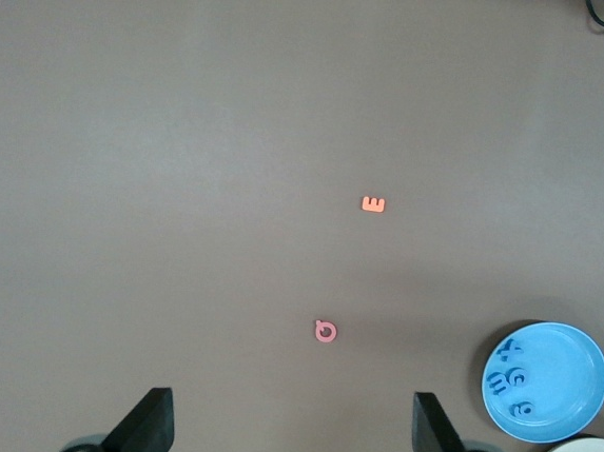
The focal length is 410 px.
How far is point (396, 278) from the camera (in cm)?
64.4
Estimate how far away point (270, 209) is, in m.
0.63
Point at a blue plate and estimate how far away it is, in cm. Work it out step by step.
Pixel: (546, 374)
Edges: (500, 427), (589, 338)
Apparent size = √((589 - 500)² + (427 - 338)²) = 126 px
True size ≈ 19.8 cm
Depth = focal length × true size / apparent size = 410 × 19.8 / 126 = 64.4 cm
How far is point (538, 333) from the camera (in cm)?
64.3
